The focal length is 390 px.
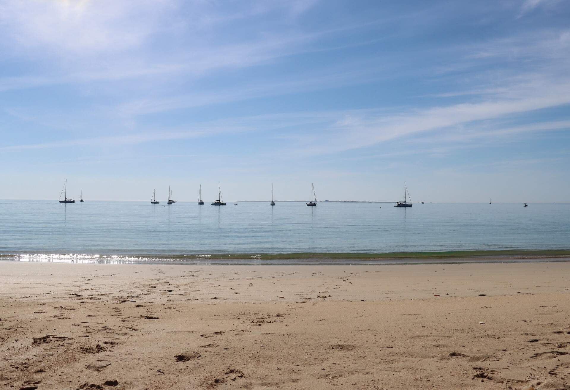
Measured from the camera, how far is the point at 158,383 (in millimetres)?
4977

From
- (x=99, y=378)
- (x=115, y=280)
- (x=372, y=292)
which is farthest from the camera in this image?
(x=115, y=280)

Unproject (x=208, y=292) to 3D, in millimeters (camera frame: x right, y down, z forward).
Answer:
(-2370, 3023, 12133)

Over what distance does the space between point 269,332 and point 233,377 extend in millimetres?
1984

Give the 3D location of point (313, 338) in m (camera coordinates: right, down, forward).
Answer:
(0.48, 2.46, 6.72)

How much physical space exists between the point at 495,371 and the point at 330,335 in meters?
2.62

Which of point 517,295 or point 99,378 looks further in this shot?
point 517,295

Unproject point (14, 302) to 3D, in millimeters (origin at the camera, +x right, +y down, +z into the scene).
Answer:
(-6602, 2631, 9570)

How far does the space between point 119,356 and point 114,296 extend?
5.71 meters

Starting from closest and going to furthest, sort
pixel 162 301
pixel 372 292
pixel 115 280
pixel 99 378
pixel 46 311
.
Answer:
pixel 99 378, pixel 46 311, pixel 162 301, pixel 372 292, pixel 115 280

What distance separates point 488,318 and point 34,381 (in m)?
7.74

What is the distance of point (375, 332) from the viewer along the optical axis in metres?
6.96

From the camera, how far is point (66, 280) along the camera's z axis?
1441 centimetres

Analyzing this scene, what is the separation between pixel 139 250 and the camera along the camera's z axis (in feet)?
97.7

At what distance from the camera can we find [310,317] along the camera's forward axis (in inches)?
328

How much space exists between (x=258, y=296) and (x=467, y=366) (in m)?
7.08

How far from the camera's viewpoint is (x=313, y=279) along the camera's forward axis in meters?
15.8

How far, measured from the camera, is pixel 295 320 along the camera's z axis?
26.4 feet

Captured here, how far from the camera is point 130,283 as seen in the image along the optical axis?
45.7 ft

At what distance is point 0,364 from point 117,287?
25.4ft

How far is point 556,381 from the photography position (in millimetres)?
4812

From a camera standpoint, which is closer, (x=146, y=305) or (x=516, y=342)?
(x=516, y=342)

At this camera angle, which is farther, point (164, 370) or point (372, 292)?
point (372, 292)
